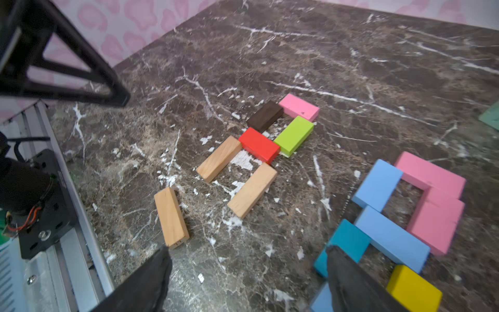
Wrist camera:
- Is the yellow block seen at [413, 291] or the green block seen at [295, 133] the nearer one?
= yellow block
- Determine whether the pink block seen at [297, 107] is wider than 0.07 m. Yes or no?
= no
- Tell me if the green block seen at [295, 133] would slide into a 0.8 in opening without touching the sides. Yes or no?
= no
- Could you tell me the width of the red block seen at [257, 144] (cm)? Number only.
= 3.2
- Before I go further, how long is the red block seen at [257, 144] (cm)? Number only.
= 6.2
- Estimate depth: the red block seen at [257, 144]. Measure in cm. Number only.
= 26.3
